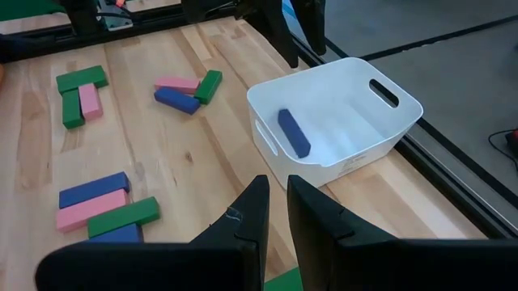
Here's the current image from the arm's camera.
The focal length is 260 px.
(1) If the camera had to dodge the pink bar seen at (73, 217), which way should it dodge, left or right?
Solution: right
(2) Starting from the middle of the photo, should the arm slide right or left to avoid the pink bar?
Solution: right
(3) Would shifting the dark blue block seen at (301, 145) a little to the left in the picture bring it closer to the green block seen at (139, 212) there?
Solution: yes
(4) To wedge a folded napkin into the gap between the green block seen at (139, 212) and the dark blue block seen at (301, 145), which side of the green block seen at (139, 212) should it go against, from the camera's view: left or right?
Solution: right
